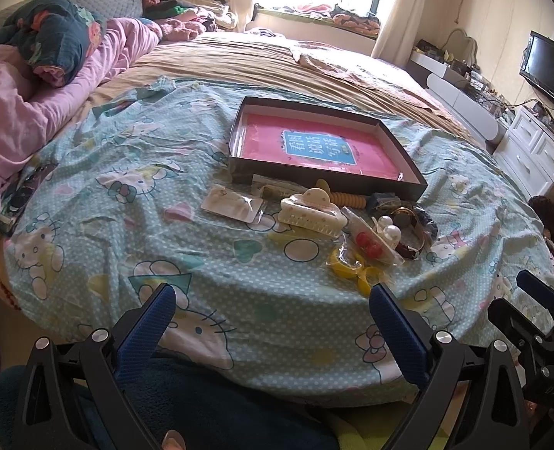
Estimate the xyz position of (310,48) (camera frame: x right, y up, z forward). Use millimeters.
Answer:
(222, 1105, 1186)

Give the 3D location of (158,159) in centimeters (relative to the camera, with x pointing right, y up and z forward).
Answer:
(-17.9, 9.9, 31.8)

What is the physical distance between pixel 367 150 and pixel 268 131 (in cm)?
19.1

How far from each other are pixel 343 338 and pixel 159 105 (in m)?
0.553

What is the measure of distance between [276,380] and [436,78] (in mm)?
2623

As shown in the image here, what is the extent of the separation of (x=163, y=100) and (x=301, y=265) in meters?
0.486

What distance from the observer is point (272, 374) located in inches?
7.33

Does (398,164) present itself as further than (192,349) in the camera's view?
Yes

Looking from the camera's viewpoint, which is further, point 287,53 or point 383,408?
point 287,53

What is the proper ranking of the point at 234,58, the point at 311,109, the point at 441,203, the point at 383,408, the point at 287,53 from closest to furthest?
the point at 383,408 < the point at 441,203 < the point at 311,109 < the point at 234,58 < the point at 287,53

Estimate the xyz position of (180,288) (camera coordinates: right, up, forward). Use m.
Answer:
(-0.090, -0.060, 0.205)

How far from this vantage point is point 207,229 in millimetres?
242

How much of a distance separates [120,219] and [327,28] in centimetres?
299.7

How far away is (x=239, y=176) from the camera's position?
0.971ft

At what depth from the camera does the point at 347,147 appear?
403 mm

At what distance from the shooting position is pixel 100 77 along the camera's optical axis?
0.453 metres

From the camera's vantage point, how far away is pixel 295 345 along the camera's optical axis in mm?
196

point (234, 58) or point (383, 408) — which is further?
point (234, 58)

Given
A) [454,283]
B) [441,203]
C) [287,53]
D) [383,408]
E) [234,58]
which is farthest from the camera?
[287,53]

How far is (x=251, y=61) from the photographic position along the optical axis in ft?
2.462

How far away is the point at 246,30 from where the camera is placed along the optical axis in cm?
191.2

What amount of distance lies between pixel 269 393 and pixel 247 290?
102 millimetres

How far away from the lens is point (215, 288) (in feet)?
0.679
